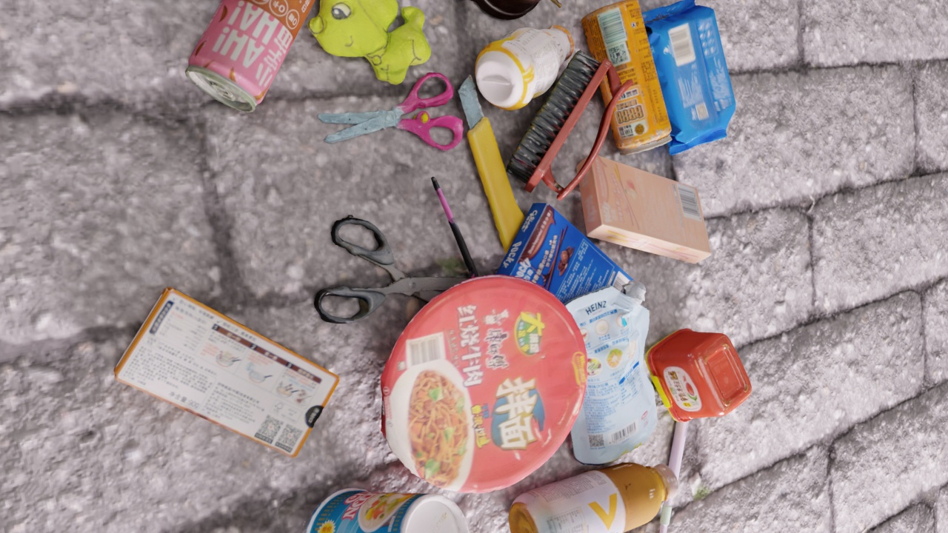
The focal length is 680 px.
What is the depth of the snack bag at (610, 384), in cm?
68.3
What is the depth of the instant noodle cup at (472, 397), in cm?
60.6
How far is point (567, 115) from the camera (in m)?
0.616
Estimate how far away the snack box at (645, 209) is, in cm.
71.1
